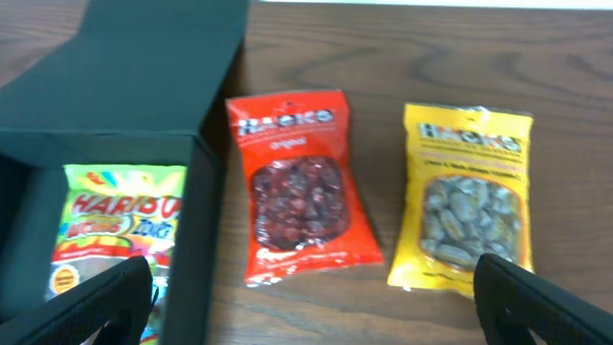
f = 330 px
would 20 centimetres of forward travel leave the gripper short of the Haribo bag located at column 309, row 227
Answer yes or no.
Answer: No
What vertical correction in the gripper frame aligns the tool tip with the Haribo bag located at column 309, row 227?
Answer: Down: 9.0 centimetres
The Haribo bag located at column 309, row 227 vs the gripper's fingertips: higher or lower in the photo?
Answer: Higher
